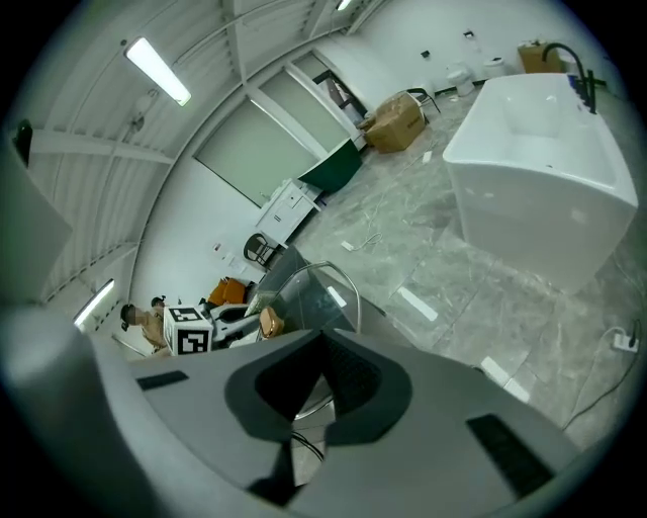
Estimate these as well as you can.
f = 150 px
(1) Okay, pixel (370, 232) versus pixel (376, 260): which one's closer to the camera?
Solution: pixel (376, 260)
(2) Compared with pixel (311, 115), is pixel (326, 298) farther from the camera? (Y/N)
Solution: N
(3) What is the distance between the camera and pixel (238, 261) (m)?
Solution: 2.77 meters
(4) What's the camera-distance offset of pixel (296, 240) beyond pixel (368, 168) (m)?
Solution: 0.48 meters
